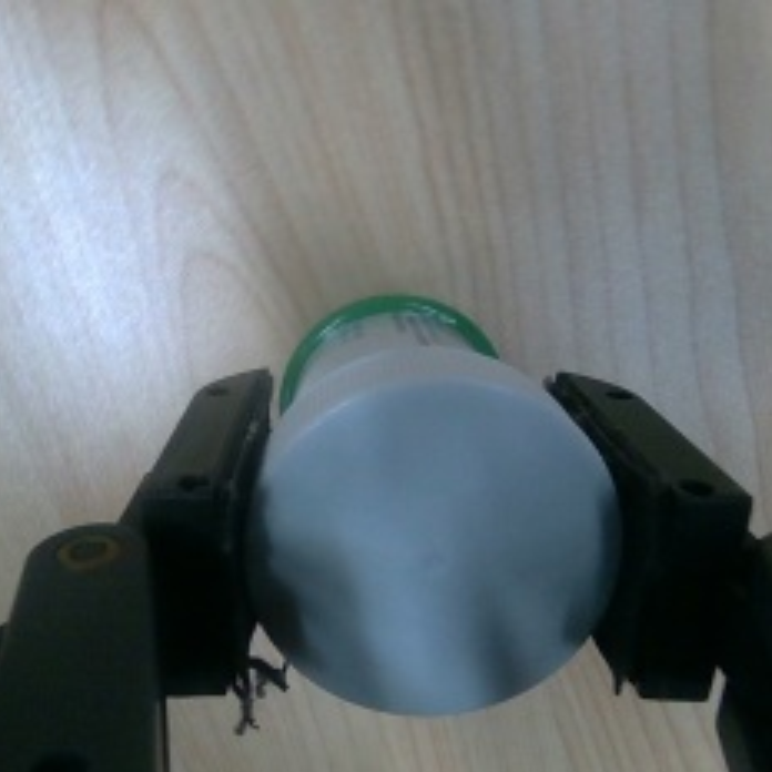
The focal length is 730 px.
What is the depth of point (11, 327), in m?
0.139
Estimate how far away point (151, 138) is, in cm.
12.9
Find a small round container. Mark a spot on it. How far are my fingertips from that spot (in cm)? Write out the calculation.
Where the fingertips would meet: at (395, 441), depth: about 11.2 cm
Small round container: at (434, 530), depth: about 7.5 cm
Ahead = object depth - fingertip depth = 7.5 - 11.2 = -3.7 cm
Right of the fingertips: about 0.1 cm
Down from the fingertips: about 0.7 cm
Distance = sqrt(ahead^2 + right^2 + down^2) = sqrt((-3.7)^2 + 0.1^2 + 0.7^2) = 3.8 cm
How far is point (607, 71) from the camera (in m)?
0.130
